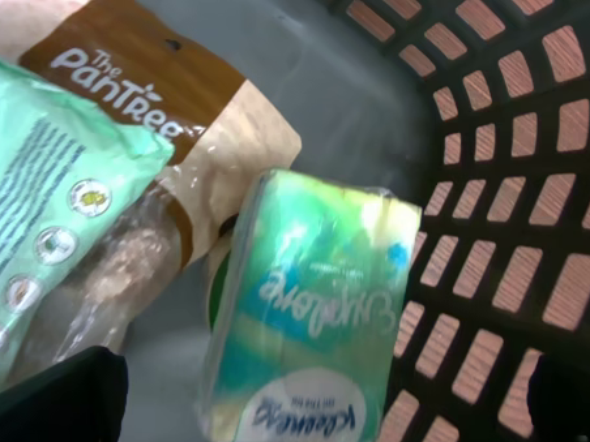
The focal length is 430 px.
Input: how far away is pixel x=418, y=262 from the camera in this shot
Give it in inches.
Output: Approx. 8.3 inches
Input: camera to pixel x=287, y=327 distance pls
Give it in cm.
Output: Approx. 11.1 centimeters
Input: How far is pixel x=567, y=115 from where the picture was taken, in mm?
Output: Approx. 163 millimeters
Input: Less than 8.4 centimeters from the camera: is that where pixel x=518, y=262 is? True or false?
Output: False
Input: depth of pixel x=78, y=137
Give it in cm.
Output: Approx. 14.6 centimeters
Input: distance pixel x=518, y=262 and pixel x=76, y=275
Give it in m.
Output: Approx. 0.172 meters
